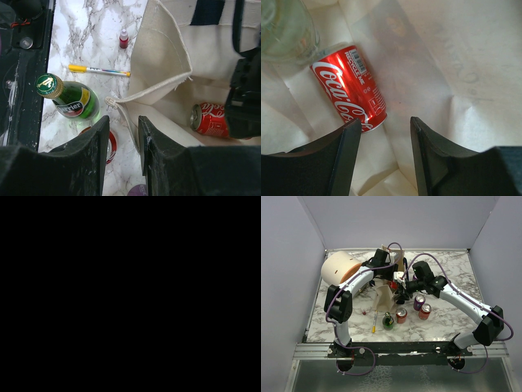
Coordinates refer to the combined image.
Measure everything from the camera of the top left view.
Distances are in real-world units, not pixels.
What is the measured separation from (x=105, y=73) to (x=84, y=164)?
1.045 ft

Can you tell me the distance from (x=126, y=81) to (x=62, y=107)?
0.178m

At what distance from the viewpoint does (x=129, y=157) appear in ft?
1.121

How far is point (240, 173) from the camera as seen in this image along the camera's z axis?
3.1 cm

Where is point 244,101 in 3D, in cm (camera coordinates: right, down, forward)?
(11.2, 0.3, 15.6)

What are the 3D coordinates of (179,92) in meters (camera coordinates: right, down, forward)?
(0.113, -0.013, 0.370)

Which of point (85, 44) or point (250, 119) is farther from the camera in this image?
point (85, 44)

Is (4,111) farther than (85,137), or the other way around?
(4,111)

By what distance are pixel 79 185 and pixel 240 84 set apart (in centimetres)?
17.5

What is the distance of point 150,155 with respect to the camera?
7.3cm

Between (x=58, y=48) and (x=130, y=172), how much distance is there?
329 millimetres

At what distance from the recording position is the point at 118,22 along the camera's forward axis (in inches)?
15.75

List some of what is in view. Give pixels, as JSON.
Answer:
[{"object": "cream canvas bag", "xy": [163, 53]}]

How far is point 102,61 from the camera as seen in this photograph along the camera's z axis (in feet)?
1.246

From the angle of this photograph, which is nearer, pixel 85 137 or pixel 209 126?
pixel 85 137

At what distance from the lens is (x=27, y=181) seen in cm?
3.5

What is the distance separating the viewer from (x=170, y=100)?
36.6 cm

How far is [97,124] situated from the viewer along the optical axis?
11.7 cm
